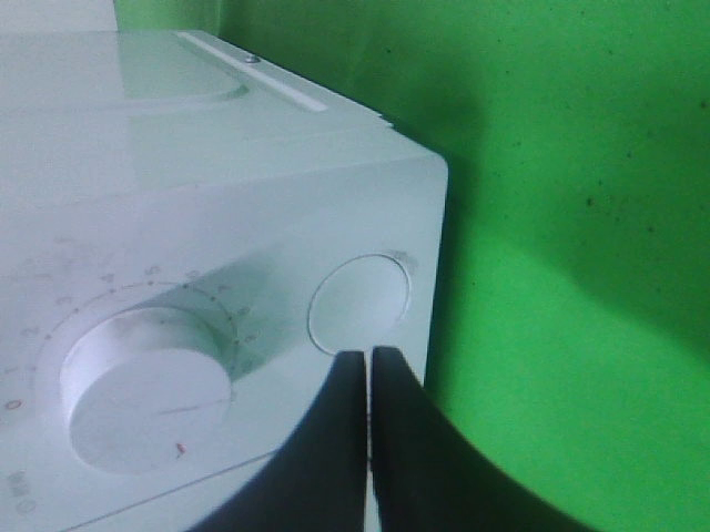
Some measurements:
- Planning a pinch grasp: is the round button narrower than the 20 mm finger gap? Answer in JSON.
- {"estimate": false}
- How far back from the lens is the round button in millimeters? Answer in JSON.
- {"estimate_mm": 162}
